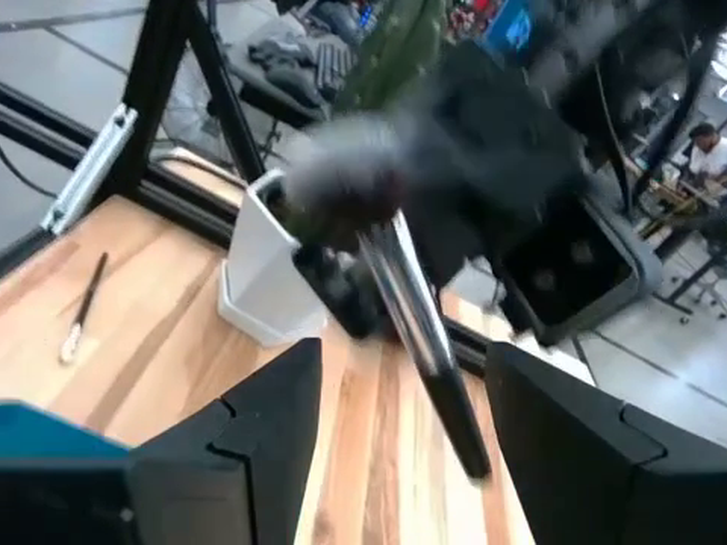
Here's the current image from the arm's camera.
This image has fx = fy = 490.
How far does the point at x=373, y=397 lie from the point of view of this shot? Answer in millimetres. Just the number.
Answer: 541
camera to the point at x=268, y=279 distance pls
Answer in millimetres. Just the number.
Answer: 464
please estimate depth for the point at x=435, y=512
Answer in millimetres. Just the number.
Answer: 463
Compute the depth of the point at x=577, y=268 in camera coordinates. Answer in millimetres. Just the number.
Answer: 193
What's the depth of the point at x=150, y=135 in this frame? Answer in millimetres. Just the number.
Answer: 550
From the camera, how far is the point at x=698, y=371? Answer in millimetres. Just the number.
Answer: 3853
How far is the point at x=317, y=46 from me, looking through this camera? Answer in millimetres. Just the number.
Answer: 1262
